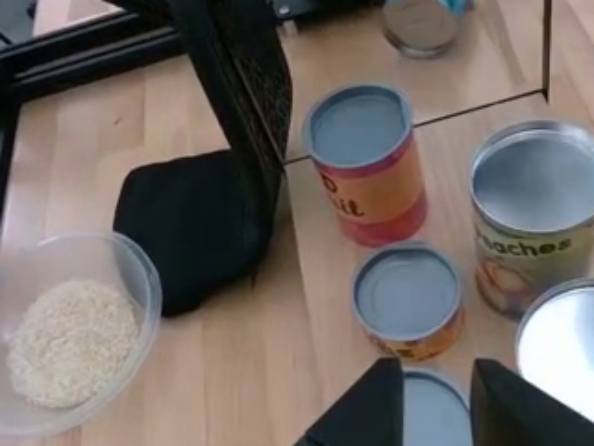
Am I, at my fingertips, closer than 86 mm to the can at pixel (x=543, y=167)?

nope

